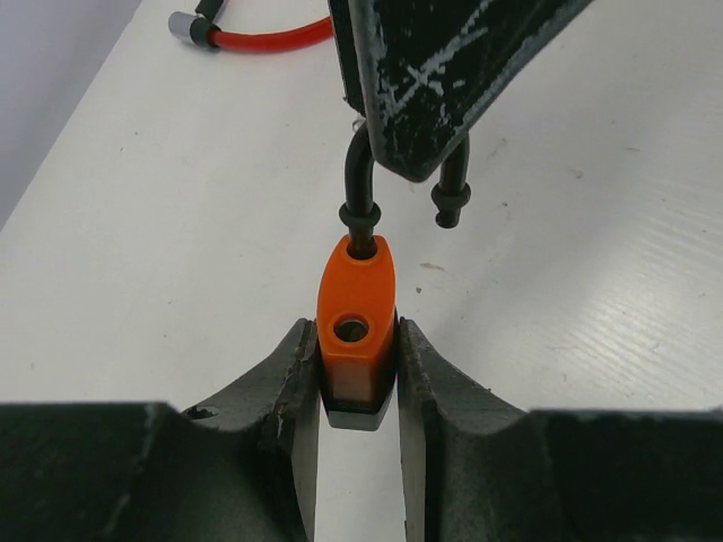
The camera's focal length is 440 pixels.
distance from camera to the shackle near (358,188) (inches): 4.3
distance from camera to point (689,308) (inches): 8.4
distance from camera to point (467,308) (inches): 10.2
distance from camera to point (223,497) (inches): 2.0
